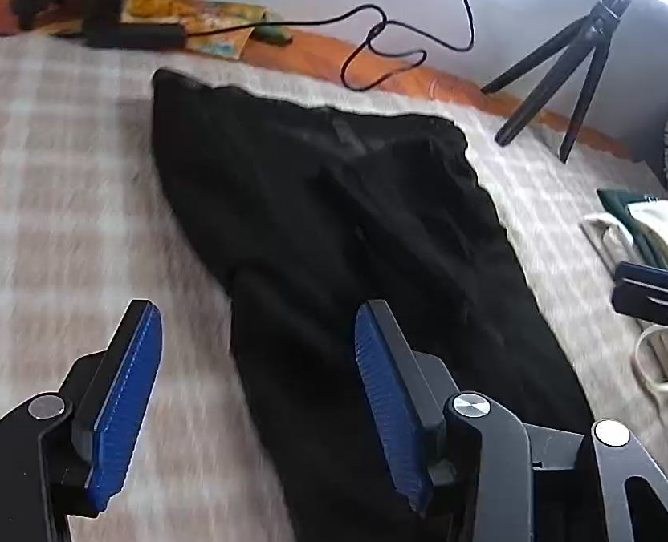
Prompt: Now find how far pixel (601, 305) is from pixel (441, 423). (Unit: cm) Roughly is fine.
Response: 36 cm

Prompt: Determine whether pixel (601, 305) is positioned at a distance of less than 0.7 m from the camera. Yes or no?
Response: Yes

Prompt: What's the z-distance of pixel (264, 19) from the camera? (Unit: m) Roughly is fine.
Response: 0.36 m

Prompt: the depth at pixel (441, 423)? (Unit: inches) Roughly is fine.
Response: 3 in

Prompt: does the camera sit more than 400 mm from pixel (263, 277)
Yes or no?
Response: No

